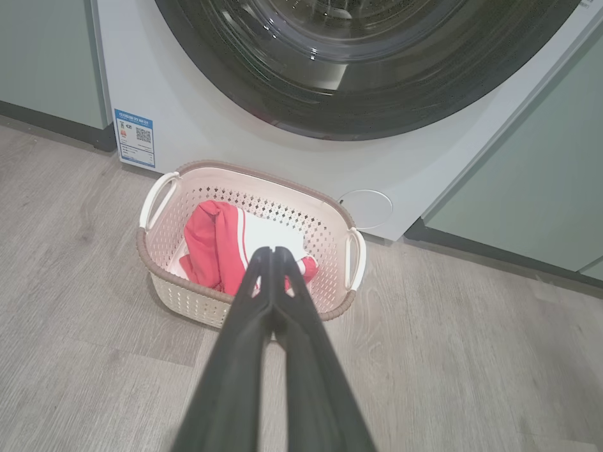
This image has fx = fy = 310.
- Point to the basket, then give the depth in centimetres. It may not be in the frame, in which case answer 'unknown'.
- (162, 252), 46.9 centimeters
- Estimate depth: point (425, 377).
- about 56.1 centimeters
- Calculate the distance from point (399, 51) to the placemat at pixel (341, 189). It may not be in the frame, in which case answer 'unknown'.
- unknown
